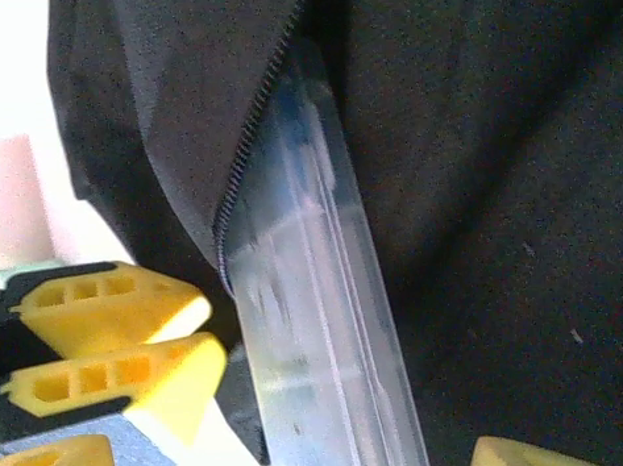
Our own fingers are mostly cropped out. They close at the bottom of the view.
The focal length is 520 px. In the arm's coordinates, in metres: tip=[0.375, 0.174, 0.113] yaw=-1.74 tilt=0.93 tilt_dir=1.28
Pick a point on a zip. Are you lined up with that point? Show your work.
Zip: at (228, 191)
Spot straight below the gripper: (365, 424)
Gap right in the picture ~ -0.045 m
Gap up in the picture ~ 0.040 m
Picture right, in the arm's axes = (cos(yaw), sin(yaw)) = (cos(-1.74), sin(-1.74)) = (-0.168, -0.986)
Picture up, in the arm's axes = (-sin(yaw), cos(yaw)) = (0.986, -0.168)
Move = gap right * picture right + gap up * picture up = -0.045 * (-0.168, -0.986) + 0.040 * (0.986, -0.168) = (0.047, 0.038) m
Target = tip + move = (0.375, 0.174) + (0.047, 0.038) = (0.422, 0.212) m
Length of the move = sqrt(0.047**2 + 0.038**2) = 0.060 m
Lined up (within 0.02 m)? 0.060 >= 0.02, so no
